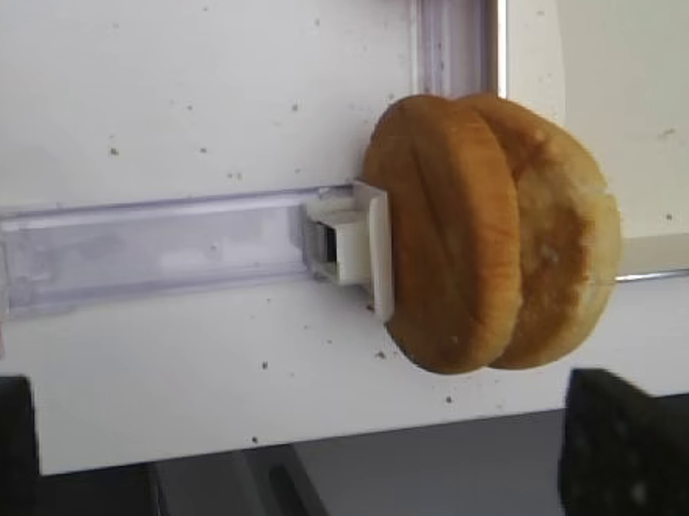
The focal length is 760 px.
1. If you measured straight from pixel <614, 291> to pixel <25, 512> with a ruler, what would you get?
27.1cm
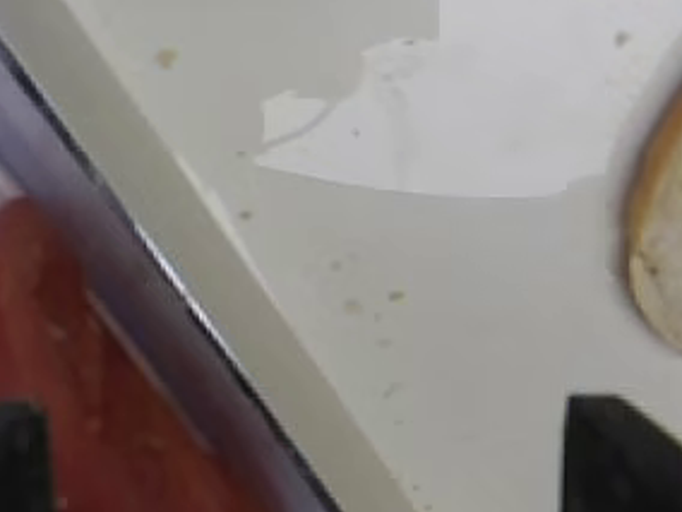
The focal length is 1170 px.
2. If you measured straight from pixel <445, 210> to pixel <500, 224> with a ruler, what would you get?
1.2cm
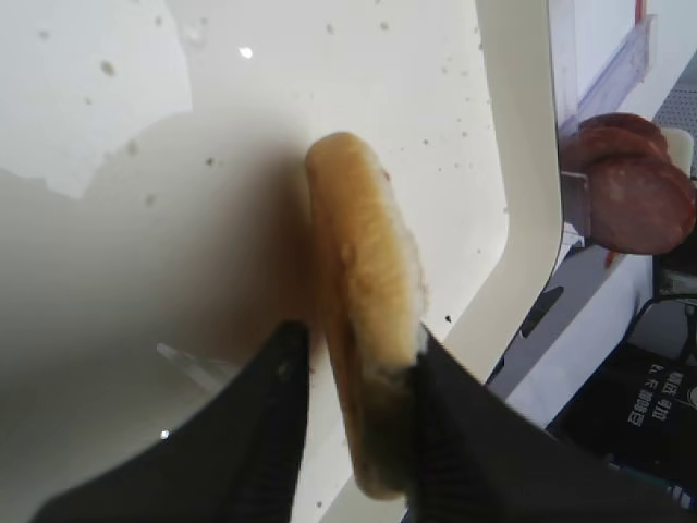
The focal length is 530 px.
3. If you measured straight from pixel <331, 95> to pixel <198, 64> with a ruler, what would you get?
4.5cm
